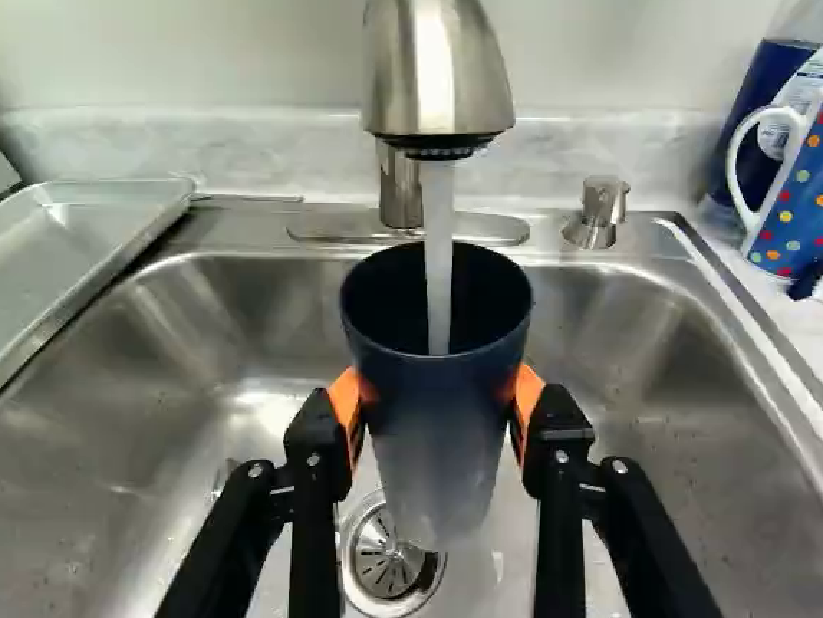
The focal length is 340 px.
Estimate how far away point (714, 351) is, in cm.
27.2
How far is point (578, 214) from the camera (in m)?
0.36
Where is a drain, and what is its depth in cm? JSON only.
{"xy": [388, 555], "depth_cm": 35.2}
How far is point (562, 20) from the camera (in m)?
0.33
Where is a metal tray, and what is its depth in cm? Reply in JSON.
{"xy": [68, 260], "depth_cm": 35.0}
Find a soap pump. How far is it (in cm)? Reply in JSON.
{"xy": [595, 214], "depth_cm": 33.5}
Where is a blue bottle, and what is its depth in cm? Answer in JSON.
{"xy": [767, 89], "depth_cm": 28.0}
